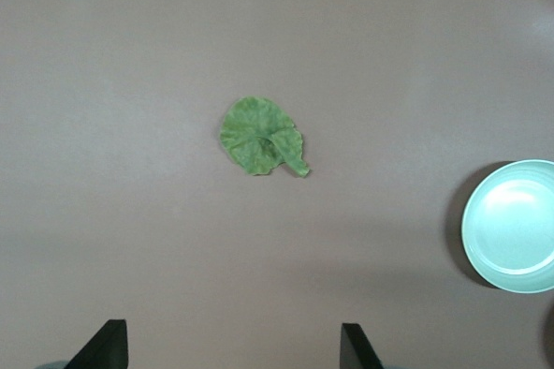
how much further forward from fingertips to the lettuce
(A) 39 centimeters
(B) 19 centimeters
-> A
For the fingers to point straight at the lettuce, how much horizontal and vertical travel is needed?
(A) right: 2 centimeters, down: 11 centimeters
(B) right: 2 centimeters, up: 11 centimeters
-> B
